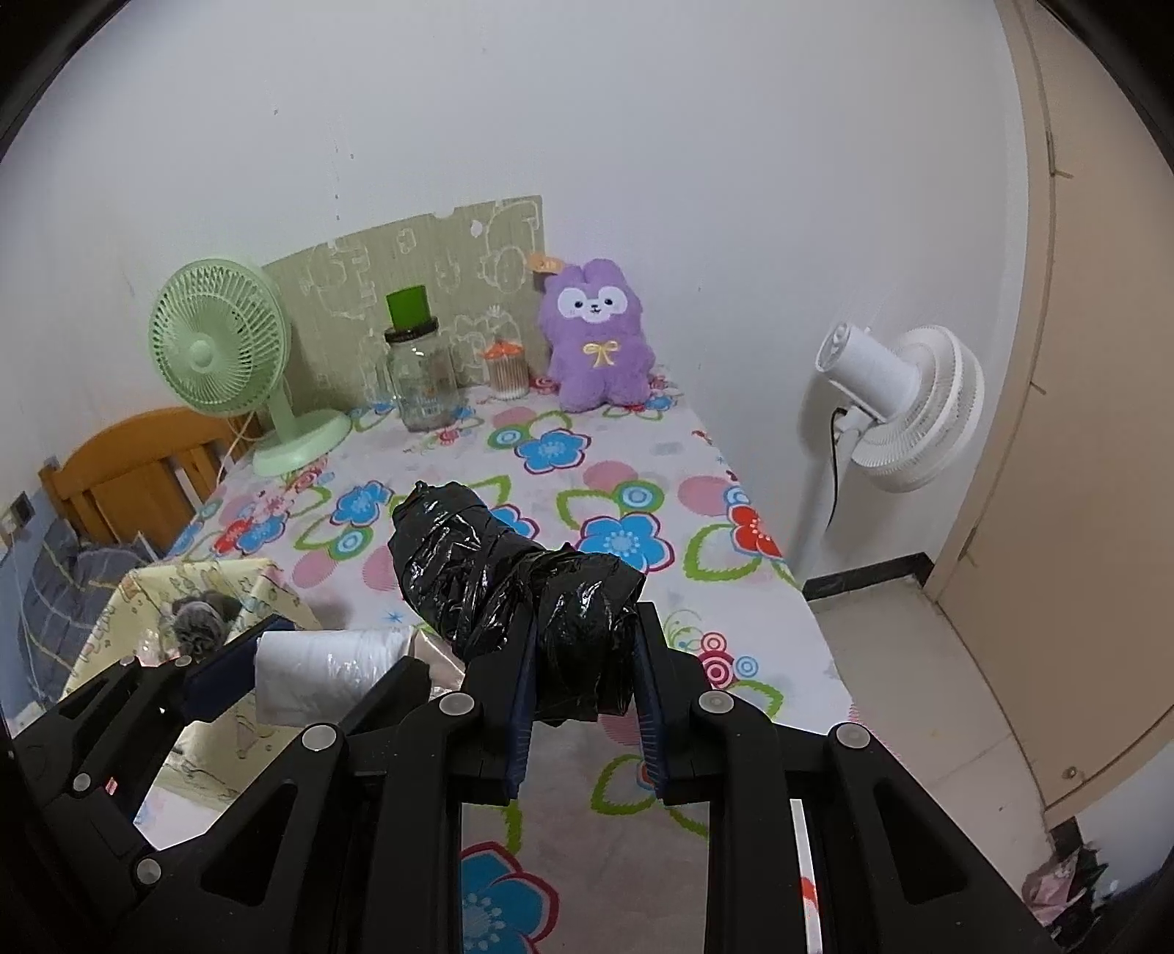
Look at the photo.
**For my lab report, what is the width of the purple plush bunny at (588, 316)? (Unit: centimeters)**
Approx. 12.0 cm.

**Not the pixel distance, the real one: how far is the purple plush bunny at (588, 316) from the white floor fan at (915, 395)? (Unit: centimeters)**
Approx. 49.7 cm.

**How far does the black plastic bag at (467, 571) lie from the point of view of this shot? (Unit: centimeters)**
Approx. 13.5 cm.

